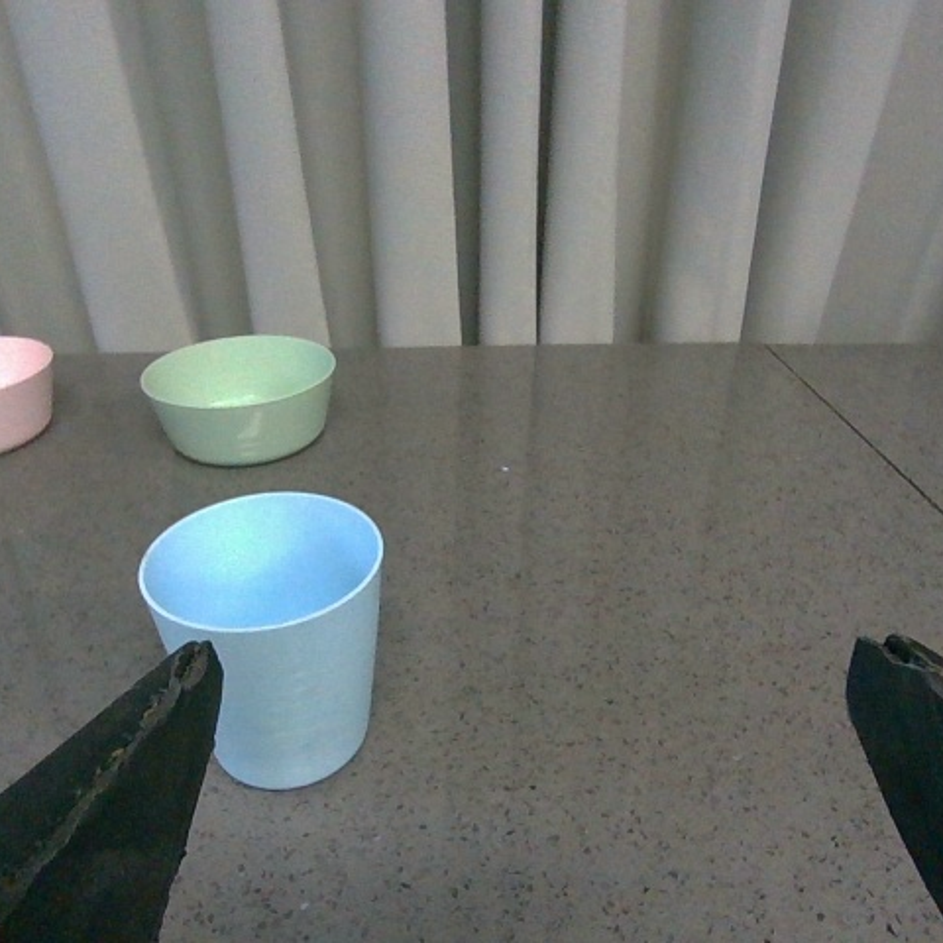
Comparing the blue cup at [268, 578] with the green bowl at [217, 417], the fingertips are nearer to the blue cup.
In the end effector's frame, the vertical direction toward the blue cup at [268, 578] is down.
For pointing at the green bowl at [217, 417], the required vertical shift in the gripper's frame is down.
